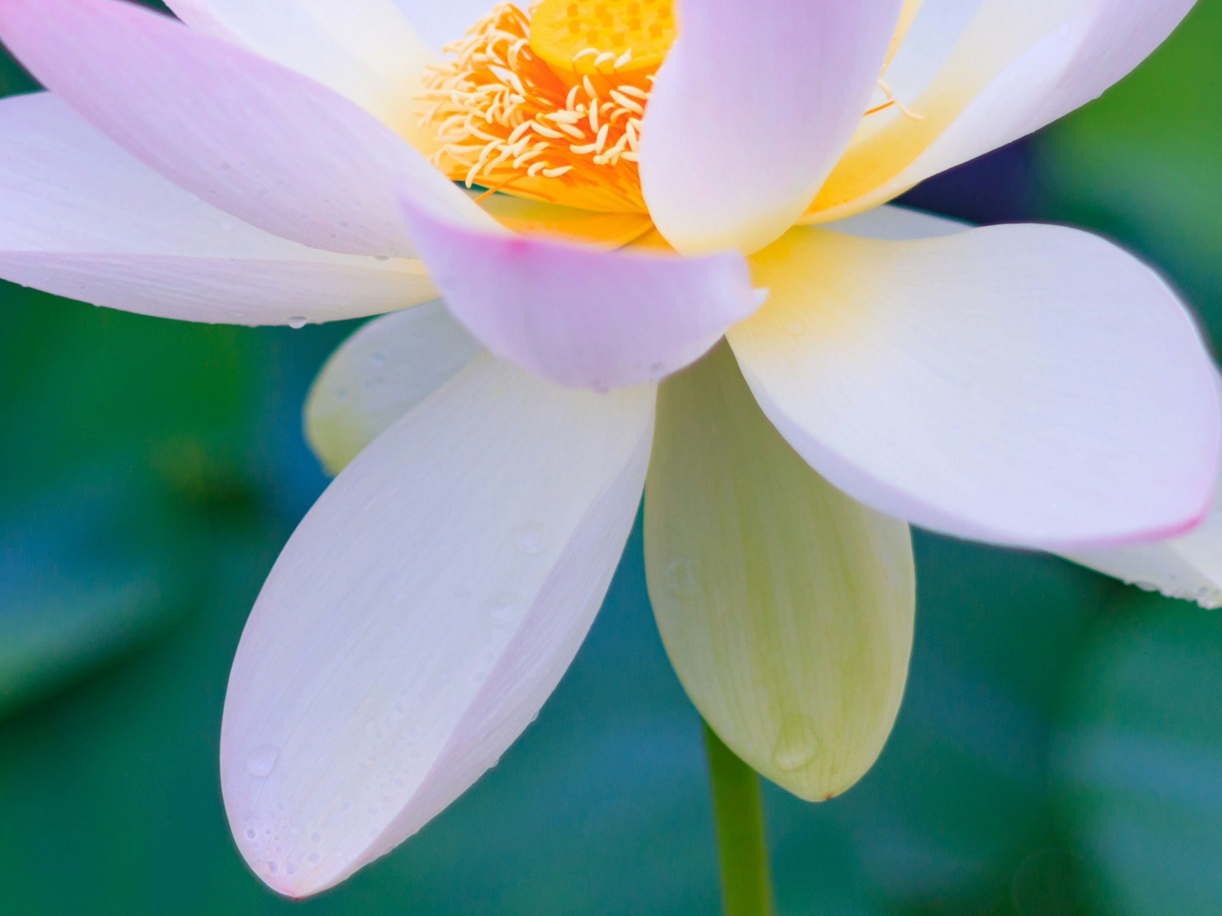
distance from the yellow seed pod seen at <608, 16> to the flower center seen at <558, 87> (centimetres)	1.4
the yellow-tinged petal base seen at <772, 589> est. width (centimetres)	3.9
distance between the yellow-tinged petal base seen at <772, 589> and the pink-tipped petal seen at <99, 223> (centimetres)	11.3
